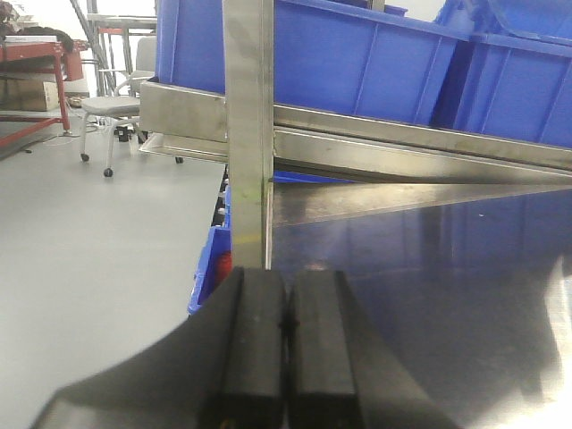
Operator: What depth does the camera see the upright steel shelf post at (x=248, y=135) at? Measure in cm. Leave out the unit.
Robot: 61.4
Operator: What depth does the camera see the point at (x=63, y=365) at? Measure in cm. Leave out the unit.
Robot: 136.1
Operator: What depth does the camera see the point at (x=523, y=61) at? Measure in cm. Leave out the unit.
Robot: 66.8
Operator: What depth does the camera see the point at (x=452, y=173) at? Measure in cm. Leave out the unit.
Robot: 66.2
